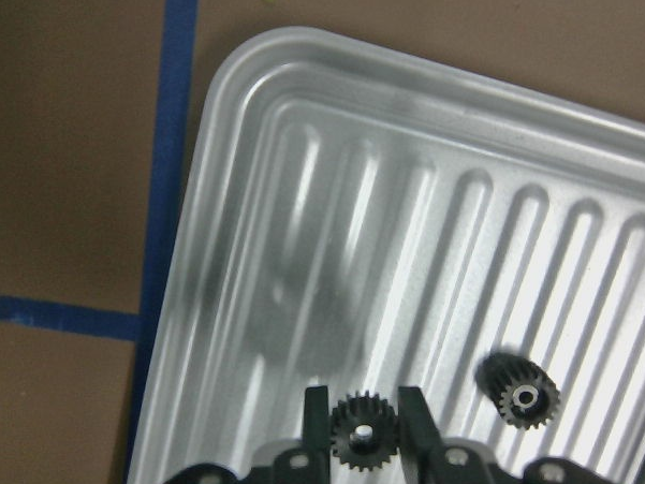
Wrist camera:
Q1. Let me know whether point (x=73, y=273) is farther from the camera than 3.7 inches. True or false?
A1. True.

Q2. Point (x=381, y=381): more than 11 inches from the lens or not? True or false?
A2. False.

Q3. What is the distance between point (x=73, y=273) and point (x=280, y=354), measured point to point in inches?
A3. Looks like 3.0 inches.

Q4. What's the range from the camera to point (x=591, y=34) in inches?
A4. The depth is 6.3 inches.

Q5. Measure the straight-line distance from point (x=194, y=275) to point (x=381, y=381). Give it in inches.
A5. Looks like 3.0 inches.

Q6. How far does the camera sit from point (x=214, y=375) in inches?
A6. Point (x=214, y=375) sits about 7.0 inches away.

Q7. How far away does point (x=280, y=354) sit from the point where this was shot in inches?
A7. That's 7.0 inches.

